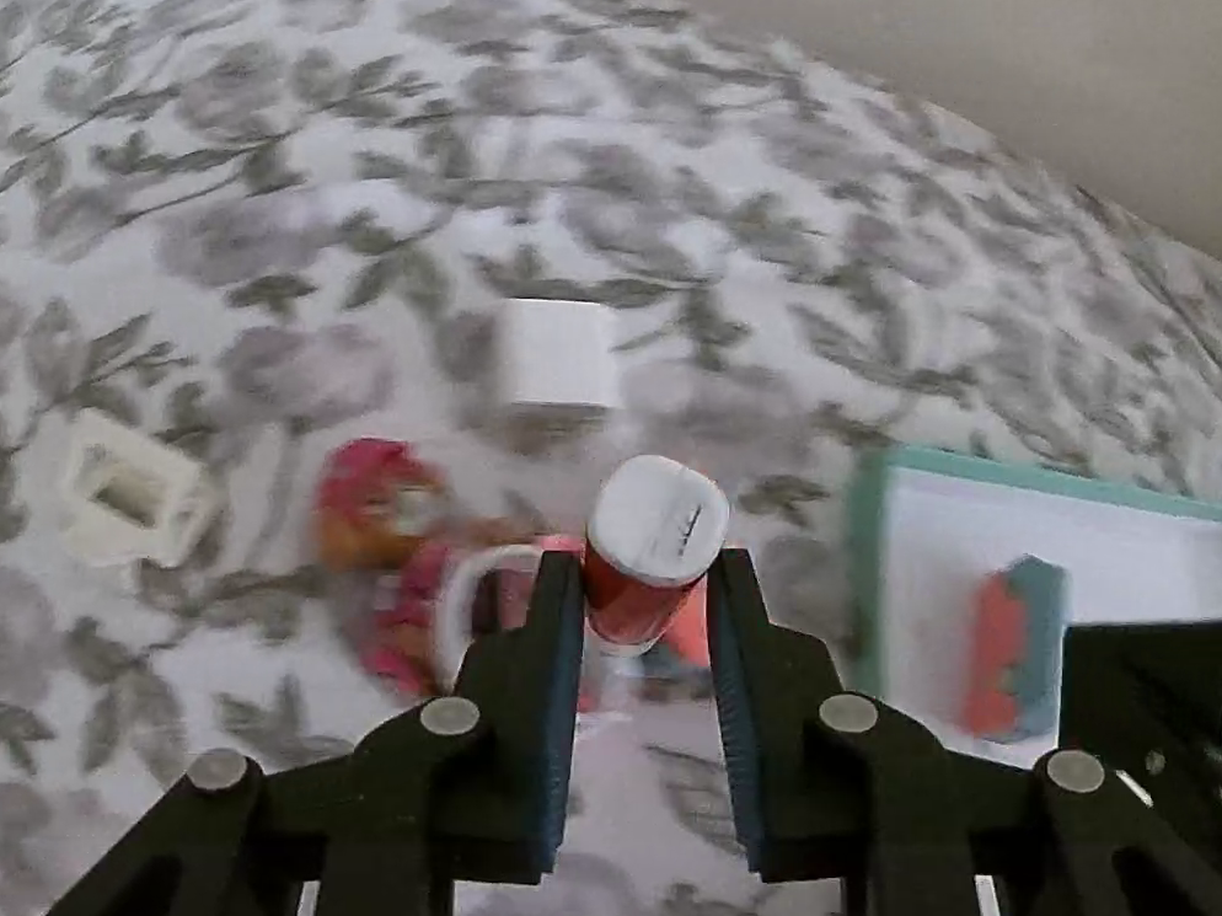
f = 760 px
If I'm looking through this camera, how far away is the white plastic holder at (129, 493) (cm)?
21.1

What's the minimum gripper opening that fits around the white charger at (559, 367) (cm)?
4.2

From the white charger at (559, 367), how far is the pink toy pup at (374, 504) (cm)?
8.0

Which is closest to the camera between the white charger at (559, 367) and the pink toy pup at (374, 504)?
pink toy pup

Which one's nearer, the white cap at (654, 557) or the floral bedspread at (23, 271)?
white cap

